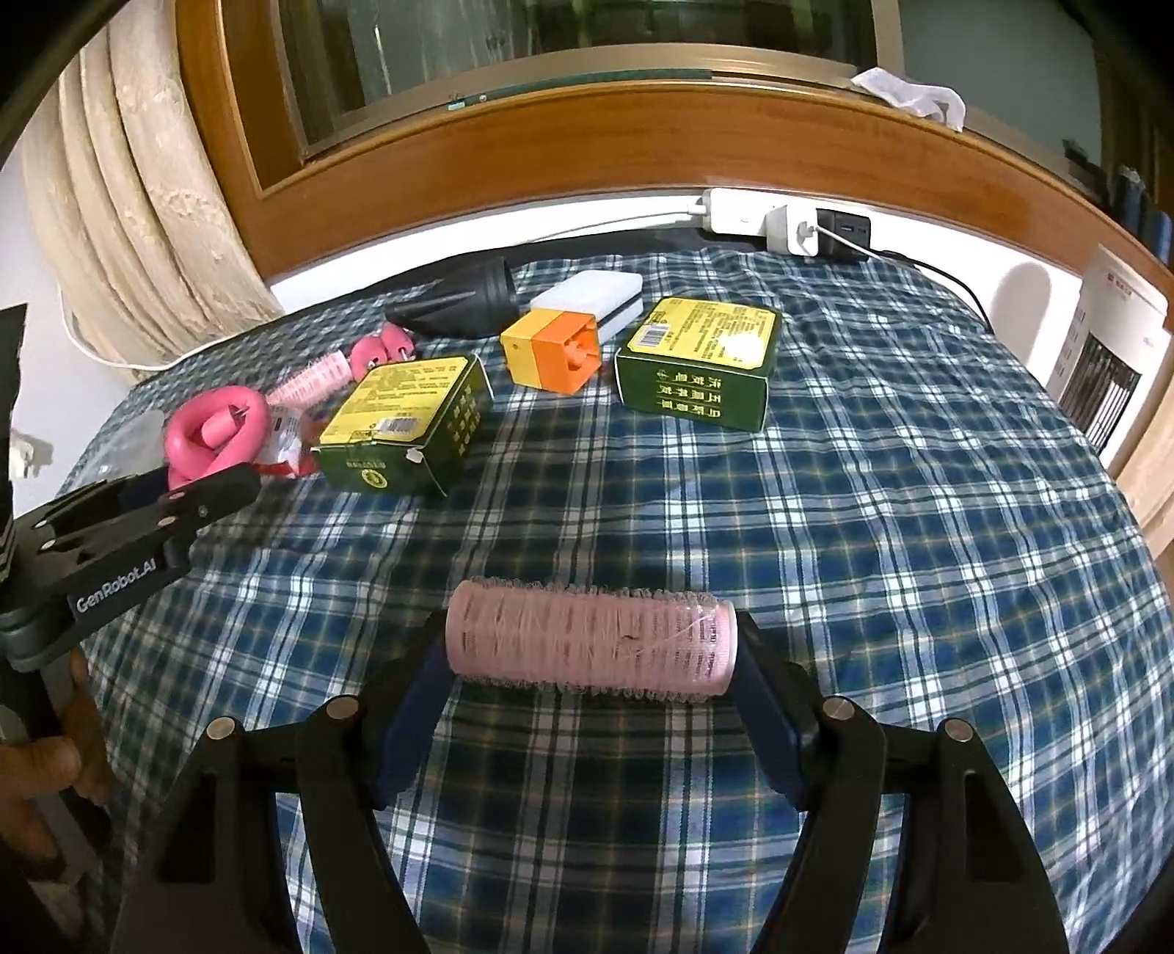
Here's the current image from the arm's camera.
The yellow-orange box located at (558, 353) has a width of 0.051 m.
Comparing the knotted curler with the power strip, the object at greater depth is the power strip.
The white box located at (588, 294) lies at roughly 0.247 m from the camera.
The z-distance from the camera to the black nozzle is 0.252 m.
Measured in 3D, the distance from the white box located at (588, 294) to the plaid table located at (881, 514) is 0.196 m.
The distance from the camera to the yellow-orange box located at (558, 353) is 0.211 m.
